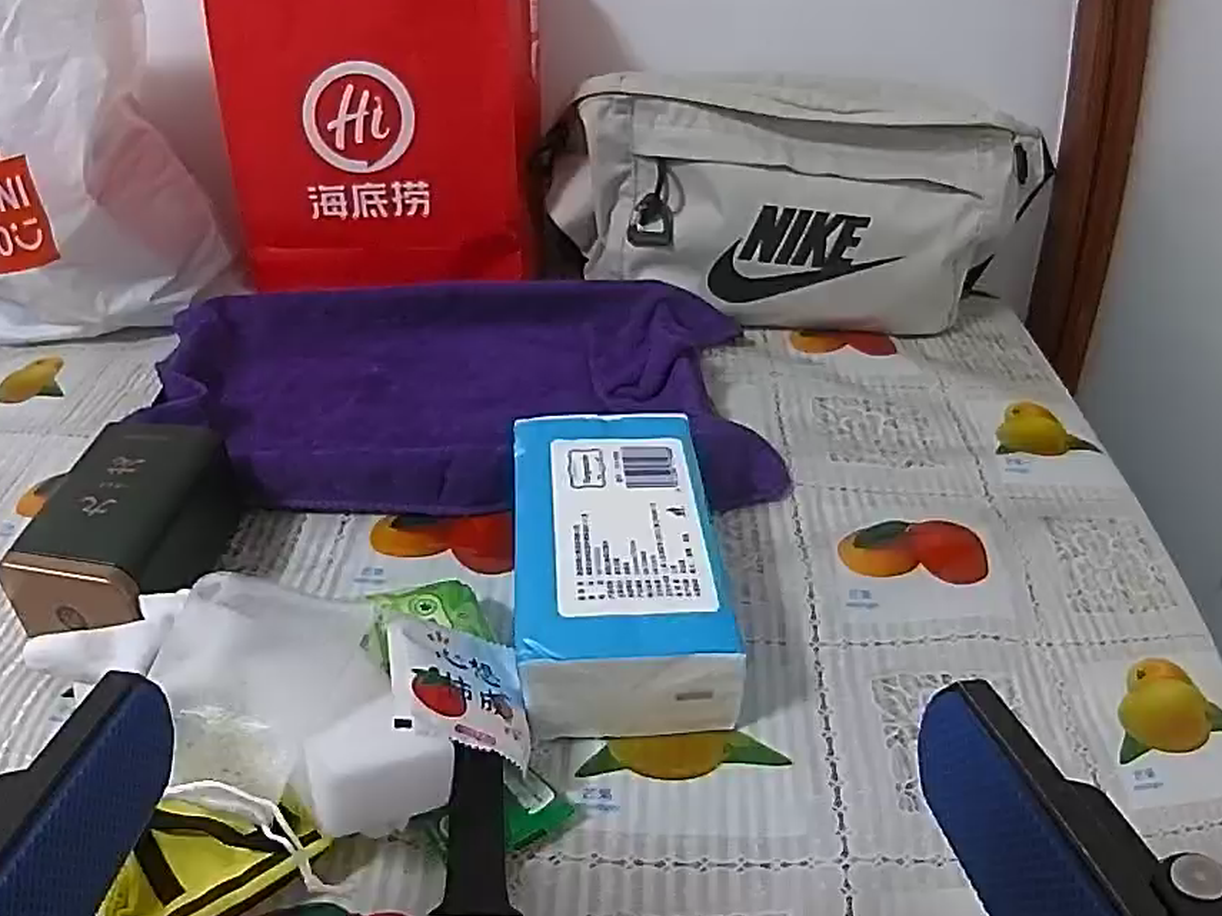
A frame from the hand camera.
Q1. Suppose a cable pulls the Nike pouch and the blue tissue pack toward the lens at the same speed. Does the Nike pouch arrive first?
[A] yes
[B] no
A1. B

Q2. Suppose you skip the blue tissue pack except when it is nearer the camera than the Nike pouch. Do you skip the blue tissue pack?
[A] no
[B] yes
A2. A

